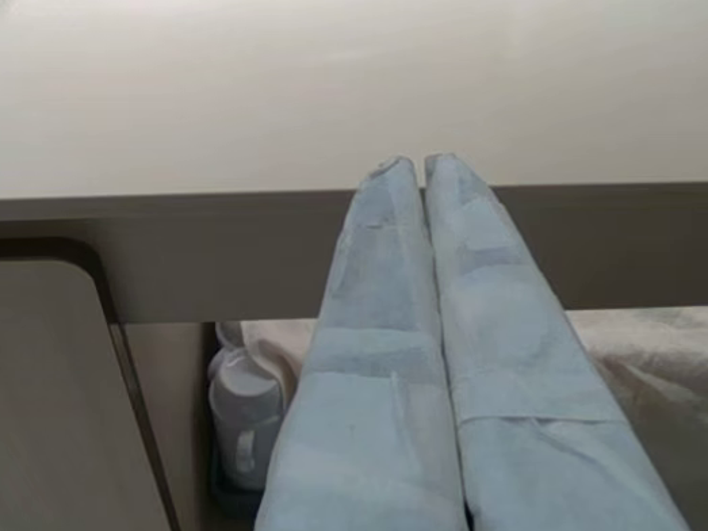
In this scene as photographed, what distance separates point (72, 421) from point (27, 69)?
0.21m

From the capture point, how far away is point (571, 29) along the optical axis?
0.52 metres

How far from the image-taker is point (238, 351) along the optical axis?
752 millimetres

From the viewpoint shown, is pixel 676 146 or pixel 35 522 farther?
pixel 35 522

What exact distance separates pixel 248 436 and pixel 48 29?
0.37 meters

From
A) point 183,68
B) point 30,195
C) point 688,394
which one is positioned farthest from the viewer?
point 688,394

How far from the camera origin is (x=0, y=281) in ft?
1.47

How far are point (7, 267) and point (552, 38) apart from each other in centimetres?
32.8

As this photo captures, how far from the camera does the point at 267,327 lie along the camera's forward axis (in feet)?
2.46

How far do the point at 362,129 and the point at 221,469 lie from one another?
43.5cm

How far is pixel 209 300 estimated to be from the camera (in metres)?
0.48

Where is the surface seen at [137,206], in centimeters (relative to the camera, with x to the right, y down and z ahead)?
(-10.5, -2.9, 42.3)

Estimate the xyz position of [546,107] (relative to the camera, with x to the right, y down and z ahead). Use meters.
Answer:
(0.101, -0.084, 0.468)

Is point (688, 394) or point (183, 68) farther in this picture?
point (688, 394)

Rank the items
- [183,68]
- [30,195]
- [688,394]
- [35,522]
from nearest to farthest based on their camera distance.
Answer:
[30,195] → [183,68] → [35,522] → [688,394]

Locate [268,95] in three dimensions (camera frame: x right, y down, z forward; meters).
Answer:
(-0.047, -0.092, 0.476)

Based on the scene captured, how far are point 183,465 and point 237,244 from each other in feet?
0.95

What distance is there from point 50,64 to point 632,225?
0.33 meters

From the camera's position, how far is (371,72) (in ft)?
1.61

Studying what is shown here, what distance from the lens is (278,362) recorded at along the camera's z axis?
742mm

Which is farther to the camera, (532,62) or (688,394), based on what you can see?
(688,394)

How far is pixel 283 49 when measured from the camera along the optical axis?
1.669ft

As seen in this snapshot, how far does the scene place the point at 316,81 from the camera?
485mm
